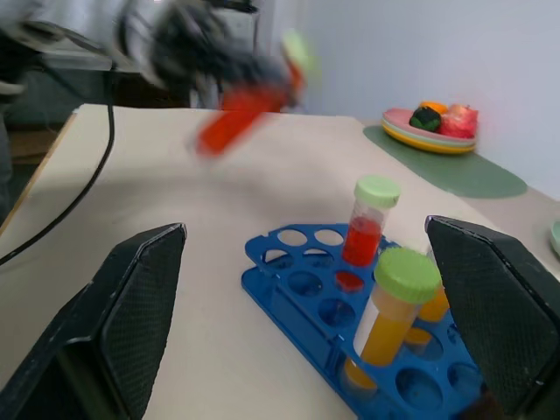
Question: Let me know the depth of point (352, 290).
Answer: 27.5 centimetres.

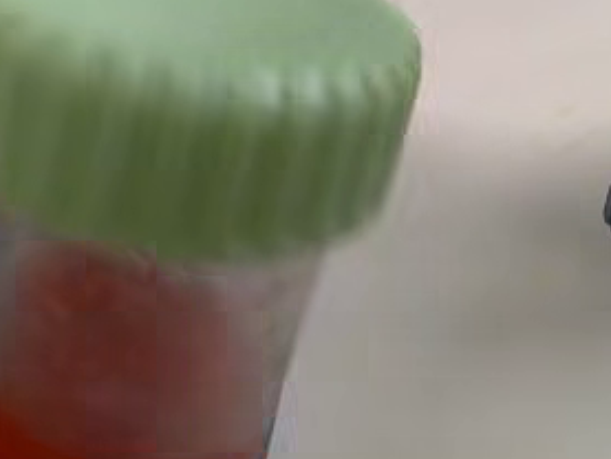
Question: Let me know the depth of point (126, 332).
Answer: 6.1 centimetres.

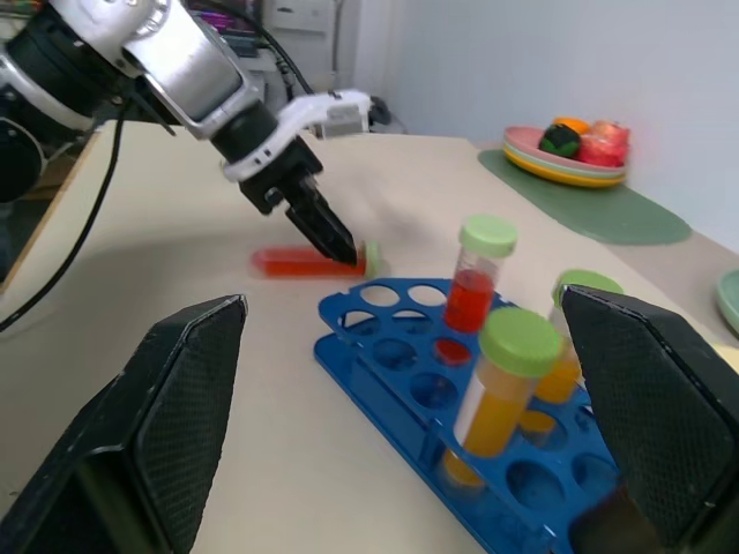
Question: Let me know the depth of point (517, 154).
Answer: 70.9 centimetres.

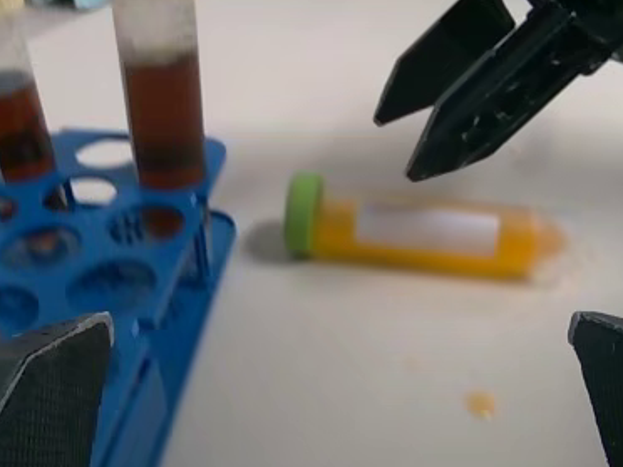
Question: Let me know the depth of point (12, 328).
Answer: 19.2 centimetres.

